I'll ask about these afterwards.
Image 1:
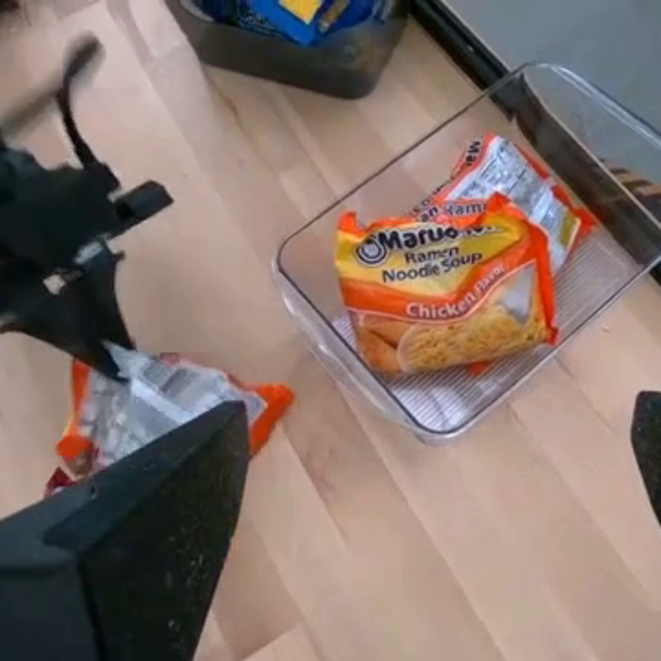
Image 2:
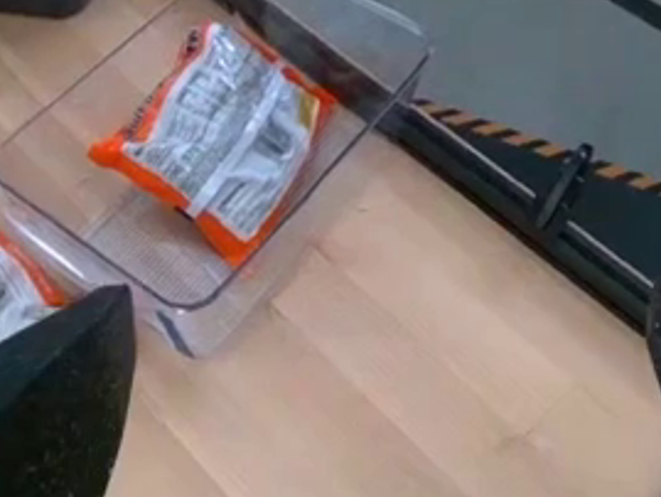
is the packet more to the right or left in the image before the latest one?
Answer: right
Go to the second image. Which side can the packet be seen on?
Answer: left
